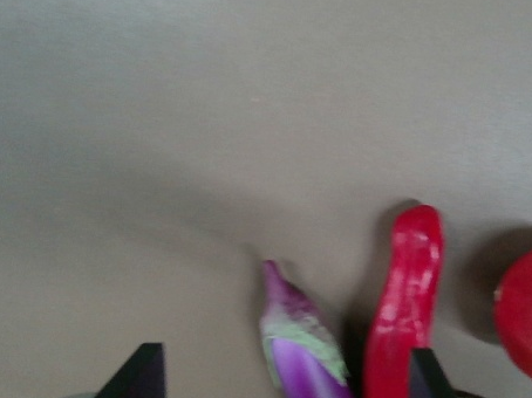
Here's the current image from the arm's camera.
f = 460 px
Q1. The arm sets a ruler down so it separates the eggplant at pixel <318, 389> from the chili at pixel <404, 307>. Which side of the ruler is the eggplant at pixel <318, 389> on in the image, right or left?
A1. left

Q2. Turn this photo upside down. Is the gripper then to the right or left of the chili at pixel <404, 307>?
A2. right

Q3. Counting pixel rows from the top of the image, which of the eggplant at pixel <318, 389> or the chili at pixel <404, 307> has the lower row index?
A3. the chili

